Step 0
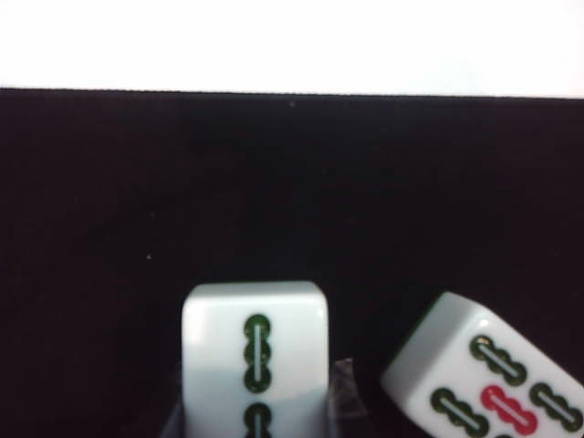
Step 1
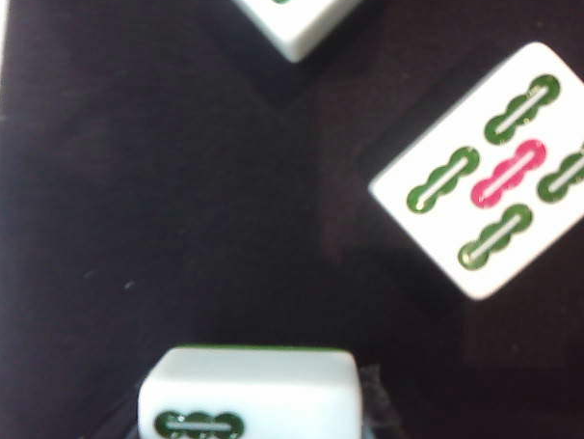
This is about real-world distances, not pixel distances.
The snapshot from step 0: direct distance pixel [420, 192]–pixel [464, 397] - 6 centimetres.
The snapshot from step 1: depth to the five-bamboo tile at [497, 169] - 9 centimetres.
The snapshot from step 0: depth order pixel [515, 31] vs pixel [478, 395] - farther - Pixel [515, 31].
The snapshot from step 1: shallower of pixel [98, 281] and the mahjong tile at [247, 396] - The mahjong tile at [247, 396].
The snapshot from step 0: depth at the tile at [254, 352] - 9 centimetres.
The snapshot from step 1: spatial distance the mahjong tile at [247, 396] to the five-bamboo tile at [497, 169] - 7 centimetres.
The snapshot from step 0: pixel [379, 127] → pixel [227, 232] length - 5 centimetres.
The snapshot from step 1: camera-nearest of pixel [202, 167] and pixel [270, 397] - Pixel [270, 397].
